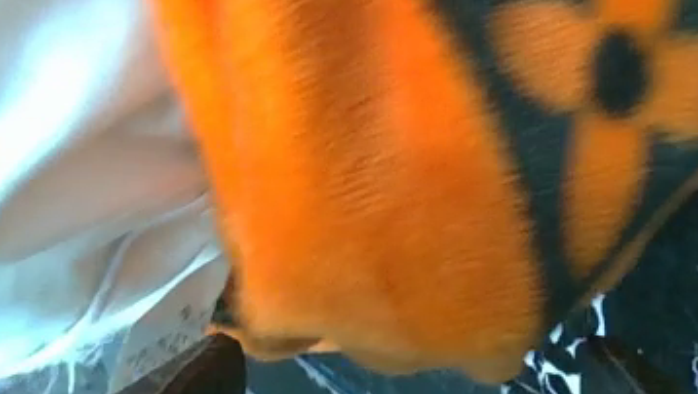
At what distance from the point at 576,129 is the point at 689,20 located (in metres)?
0.021

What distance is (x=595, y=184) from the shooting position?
116mm

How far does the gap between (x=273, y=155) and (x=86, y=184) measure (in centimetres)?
2.9

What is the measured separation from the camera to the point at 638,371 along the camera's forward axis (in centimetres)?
11.4

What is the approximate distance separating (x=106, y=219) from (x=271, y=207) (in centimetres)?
2.7

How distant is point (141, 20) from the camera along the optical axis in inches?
4.65

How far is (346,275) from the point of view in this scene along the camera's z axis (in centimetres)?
12.1

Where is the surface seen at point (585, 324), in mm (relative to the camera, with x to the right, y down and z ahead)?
(81, 43, 278)

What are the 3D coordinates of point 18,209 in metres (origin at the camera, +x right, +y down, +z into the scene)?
(-0.045, 0.002, 0.123)

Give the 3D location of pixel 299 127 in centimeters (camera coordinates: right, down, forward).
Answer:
(-0.6, -0.9, 11.3)

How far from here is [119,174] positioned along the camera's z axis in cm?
12.7

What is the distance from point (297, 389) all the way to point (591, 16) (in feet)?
1.334

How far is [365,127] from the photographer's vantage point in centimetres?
11.4

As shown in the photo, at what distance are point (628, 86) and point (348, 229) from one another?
0.141 feet

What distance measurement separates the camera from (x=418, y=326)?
0.125 m

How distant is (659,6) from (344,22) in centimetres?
4.2

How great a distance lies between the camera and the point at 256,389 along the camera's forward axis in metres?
0.546

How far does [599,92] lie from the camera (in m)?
0.112
